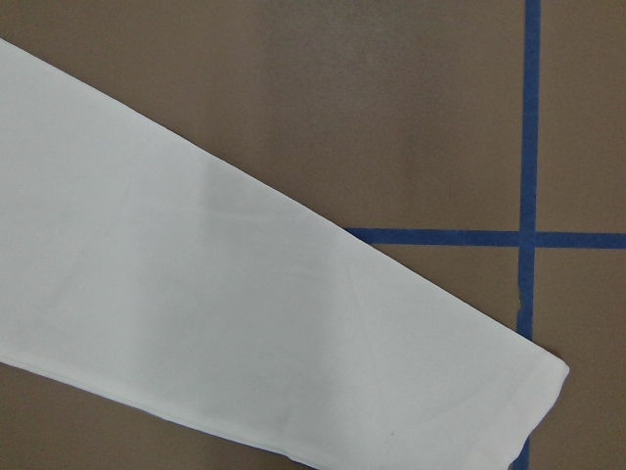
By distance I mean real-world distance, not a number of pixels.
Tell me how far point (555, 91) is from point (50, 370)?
1.240 ft

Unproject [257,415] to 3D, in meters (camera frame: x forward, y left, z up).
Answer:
(0.294, 0.037, -0.118)

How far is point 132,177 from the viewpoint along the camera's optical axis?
0.30 meters

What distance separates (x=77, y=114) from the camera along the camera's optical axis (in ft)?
0.99

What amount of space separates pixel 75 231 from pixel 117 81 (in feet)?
0.34

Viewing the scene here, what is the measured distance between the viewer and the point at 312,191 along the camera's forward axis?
0.972 ft

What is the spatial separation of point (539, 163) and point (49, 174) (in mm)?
323

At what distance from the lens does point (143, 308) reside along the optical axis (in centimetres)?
29.9

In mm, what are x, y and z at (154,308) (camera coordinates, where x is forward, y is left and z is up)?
(298, 106, -50)

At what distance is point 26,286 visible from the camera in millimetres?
302

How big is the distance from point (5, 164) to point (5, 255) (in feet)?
0.20

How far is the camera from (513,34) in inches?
11.51

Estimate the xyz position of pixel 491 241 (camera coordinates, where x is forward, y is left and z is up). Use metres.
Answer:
(0.291, -0.114, -0.005)

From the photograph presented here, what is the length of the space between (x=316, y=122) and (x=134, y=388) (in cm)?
21.2

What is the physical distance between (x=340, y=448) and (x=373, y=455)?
0.02 metres

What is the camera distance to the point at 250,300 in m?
0.30

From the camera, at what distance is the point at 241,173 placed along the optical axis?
29.7cm

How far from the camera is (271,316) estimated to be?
0.969 feet
